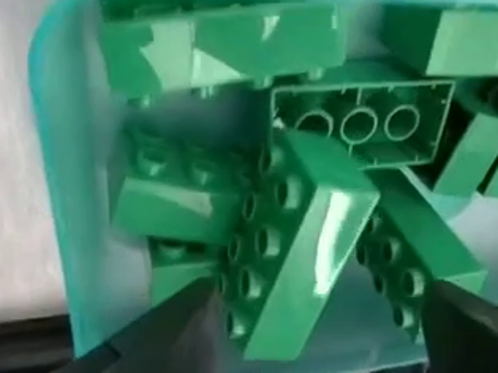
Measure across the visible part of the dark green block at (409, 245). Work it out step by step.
Physical size ≈ 3.0 cm
Endpoints: (374, 275), (441, 218)
Apparent size = sqrt((441 - 374)^2 + (275 - 218)^2) = 88 px
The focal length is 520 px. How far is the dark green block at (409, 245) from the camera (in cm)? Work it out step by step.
Depth = focal length * physical size / apparent size = 520 * 3.0 / 88 = 17.7 cm
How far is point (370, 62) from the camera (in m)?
0.157
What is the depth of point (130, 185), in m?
0.139
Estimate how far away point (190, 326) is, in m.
0.080
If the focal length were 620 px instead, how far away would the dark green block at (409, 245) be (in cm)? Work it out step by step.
Depth = focal length * physical size / apparent size = 620 * 3.0 / 88 = 21.1 cm
